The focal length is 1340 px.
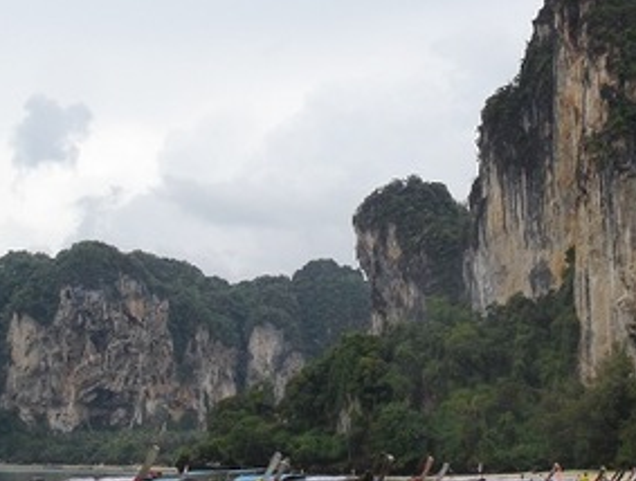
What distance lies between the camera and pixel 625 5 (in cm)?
7071

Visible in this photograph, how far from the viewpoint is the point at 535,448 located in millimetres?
64158

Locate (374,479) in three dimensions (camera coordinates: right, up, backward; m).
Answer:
(1.74, -7.38, -41.53)

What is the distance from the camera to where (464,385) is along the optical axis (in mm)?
77589

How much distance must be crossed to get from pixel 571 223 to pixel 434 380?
1223cm

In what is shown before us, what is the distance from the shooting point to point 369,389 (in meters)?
76.2

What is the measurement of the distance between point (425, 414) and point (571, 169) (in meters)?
16.2

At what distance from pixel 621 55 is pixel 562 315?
1588cm

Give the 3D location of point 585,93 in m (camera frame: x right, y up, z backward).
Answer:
(14.50, 7.98, -72.02)

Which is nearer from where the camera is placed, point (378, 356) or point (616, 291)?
point (616, 291)

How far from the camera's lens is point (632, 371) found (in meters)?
64.2

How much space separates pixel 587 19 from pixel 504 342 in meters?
20.1

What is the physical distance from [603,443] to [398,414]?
15.1 metres

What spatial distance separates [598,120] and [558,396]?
585 inches

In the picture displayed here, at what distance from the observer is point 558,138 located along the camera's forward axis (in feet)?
252

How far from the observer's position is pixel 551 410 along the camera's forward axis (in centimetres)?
6669

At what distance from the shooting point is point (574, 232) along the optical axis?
77.6 meters

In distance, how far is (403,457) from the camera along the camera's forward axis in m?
71.0

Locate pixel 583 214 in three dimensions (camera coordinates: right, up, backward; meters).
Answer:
(14.11, 1.37, -70.77)
